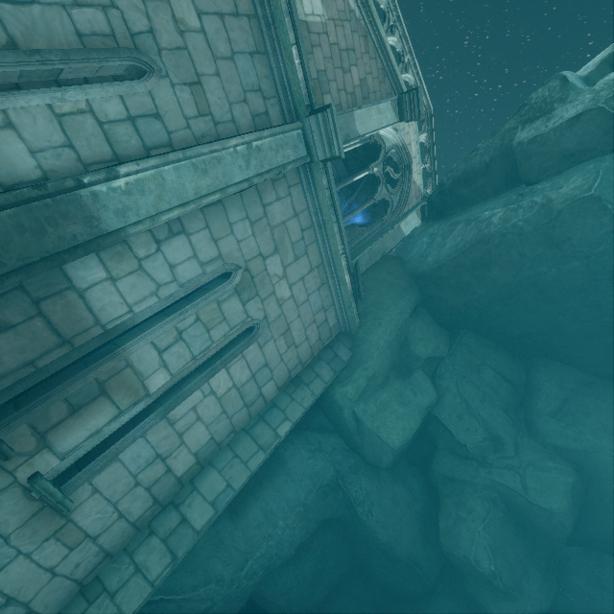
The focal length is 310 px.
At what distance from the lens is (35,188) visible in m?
2.34

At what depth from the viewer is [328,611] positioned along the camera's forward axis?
7.67m

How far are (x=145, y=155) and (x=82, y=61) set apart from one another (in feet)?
2.89

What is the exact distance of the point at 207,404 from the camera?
14.4ft

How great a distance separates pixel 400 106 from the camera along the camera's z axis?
8328mm

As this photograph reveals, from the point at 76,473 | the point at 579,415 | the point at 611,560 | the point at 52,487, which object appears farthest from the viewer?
the point at 611,560

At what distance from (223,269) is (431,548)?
744 cm

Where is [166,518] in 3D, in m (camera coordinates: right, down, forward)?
(-1.85, 2.79, 4.04)

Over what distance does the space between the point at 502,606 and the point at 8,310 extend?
823 cm

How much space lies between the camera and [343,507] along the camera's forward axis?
20.1ft

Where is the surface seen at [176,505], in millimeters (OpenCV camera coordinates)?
(-1770, 2677, 4148)

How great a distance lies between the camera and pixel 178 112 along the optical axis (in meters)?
3.59

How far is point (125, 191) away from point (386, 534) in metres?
7.23

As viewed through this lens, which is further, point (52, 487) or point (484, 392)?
point (484, 392)

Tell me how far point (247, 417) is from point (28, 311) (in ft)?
10.6

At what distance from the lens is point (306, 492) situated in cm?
574

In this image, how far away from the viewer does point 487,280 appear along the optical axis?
233 inches

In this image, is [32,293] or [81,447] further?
[81,447]

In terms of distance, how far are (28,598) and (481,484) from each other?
6.60m

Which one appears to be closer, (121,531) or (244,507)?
(121,531)

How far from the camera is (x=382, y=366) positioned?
622 cm

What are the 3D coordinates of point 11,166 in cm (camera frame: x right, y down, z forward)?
(-253, -121, 263)

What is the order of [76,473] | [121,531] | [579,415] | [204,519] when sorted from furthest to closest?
[579,415] > [204,519] > [121,531] > [76,473]
